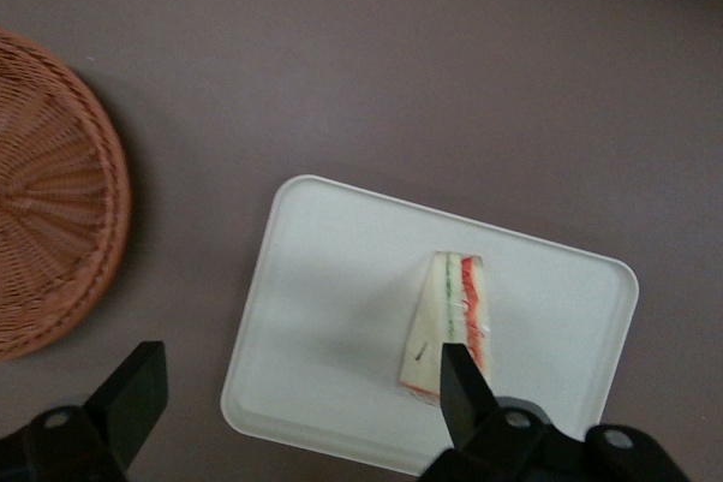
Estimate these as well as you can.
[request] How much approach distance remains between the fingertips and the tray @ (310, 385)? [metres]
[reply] 0.275
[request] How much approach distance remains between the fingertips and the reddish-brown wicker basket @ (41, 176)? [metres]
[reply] 0.281
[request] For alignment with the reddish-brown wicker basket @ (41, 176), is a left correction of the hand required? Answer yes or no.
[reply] Yes.
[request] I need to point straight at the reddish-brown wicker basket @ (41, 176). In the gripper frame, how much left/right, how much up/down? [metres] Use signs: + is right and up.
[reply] (-0.268, 0.029)
